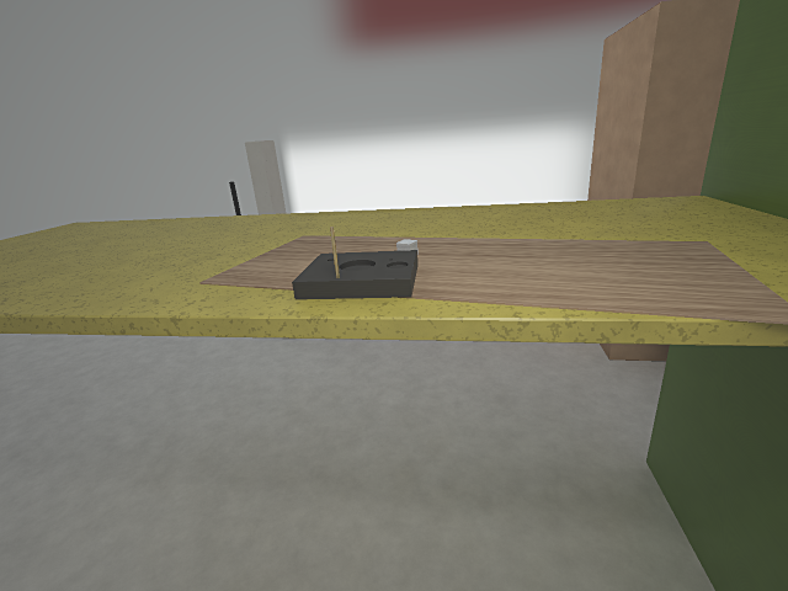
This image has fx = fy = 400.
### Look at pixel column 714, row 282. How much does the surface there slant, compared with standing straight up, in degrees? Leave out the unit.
90

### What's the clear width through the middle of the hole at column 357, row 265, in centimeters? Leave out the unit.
5

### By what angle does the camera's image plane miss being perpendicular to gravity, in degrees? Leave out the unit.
68

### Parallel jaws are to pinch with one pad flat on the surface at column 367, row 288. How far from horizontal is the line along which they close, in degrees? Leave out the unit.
0

